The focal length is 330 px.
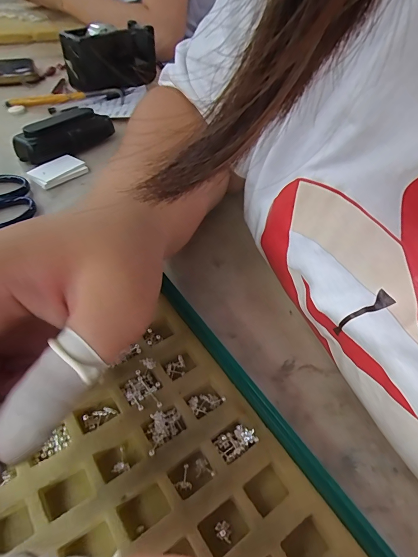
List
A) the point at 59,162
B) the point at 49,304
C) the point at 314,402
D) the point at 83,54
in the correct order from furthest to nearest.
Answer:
the point at 83,54 → the point at 59,162 → the point at 314,402 → the point at 49,304

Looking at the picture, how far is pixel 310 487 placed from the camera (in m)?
0.152

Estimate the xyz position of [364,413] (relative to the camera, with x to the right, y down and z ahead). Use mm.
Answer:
(94, 81, 201)

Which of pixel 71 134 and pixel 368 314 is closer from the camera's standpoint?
pixel 368 314

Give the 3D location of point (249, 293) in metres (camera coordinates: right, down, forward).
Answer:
(0.030, 0.011, 0.247)

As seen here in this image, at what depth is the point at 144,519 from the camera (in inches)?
5.95

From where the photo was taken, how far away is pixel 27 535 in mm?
137

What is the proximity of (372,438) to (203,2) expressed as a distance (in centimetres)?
80.0

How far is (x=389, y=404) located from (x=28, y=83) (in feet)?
1.946

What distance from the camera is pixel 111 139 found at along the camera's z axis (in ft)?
1.302

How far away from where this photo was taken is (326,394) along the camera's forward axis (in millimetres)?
207

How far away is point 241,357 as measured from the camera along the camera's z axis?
22.0 cm

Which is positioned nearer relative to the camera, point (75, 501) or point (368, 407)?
point (75, 501)

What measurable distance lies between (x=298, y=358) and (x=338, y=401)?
3.5 cm

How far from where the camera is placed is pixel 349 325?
17.1 centimetres

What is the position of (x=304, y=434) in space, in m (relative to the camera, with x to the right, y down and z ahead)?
(0.054, 0.089, 0.190)

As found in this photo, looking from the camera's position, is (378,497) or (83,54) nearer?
(378,497)

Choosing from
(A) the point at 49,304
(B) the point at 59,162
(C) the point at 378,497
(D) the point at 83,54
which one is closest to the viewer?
(A) the point at 49,304

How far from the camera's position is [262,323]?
23.9 cm

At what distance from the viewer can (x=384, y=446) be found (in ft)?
0.622

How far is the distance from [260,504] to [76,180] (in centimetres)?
31.7

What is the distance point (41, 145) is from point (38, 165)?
2.0cm
